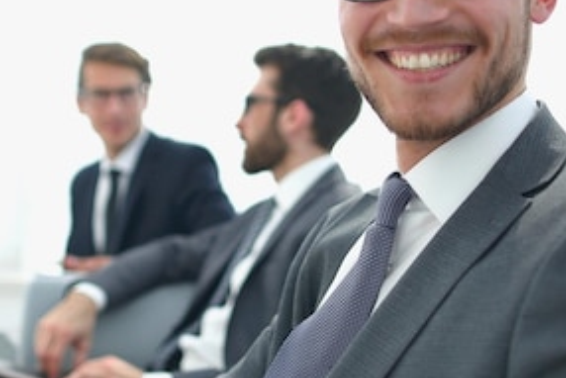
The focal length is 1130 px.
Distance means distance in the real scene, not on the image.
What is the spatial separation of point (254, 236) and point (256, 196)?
204 cm

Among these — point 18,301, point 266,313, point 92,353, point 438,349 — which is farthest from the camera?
point 18,301

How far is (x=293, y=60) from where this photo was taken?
3.21 m

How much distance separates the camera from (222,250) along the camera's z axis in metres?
3.27

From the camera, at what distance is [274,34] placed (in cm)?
519

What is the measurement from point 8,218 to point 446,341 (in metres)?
4.28

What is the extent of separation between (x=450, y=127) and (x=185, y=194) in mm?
2722

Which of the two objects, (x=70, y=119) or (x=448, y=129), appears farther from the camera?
(x=70, y=119)

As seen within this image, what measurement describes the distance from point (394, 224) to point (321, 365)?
0.19 metres

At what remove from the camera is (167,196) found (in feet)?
13.1

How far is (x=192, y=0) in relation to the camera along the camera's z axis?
5.13 metres

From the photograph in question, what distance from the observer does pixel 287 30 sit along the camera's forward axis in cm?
519

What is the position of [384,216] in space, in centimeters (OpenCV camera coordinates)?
(12, 3, 136)

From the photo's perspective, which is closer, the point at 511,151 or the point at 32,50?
the point at 511,151

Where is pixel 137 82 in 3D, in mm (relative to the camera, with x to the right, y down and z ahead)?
(-527, -387, 4083)

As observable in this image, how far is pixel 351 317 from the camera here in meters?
1.30

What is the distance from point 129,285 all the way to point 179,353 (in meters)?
0.37

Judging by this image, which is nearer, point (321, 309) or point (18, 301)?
point (321, 309)

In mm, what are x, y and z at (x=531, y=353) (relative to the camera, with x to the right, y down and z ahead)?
(214, 142, 1003)

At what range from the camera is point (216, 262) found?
3.23 metres

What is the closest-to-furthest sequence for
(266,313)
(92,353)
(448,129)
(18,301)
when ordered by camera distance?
(448,129) → (266,313) → (92,353) → (18,301)

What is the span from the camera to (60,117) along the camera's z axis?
16.8ft

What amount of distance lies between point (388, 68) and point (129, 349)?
2.24 meters
